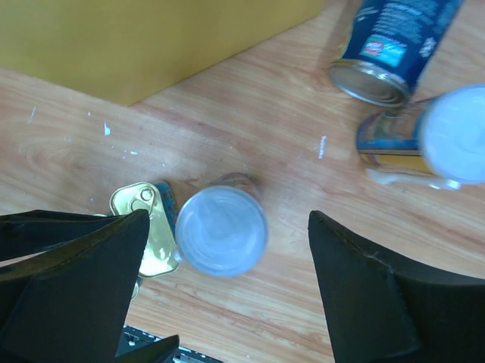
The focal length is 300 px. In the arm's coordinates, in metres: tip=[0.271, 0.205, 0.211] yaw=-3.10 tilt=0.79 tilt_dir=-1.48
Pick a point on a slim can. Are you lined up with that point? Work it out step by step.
Slim can: pixel (220, 231)
Spot straight below the gripper: (235, 201)
Gap right in the image ≈ -0.011 m
Gap up in the image ≈ -0.022 m
Image right, in the arm's axes = (cos(yaw), sin(yaw)) = (cos(-3.10), sin(-3.10)) = (-0.999, -0.042)
Image up, in the arm's axes = (-sin(yaw), cos(yaw)) = (0.042, -0.999)
Move = gap right × image right + gap up × image up = -0.011 × (-0.999, -0.042) + (-0.022) × (0.042, -0.999) = (0.010, 0.022) m
New position = tip + move = (0.271, 0.205) + (0.010, 0.022) = (0.281, 0.227) m
Distance to move = √(0.010² + 0.022²) = 0.024 m
Lined up (within 0.02 m)? 0.024 ≥ 0.02, so no
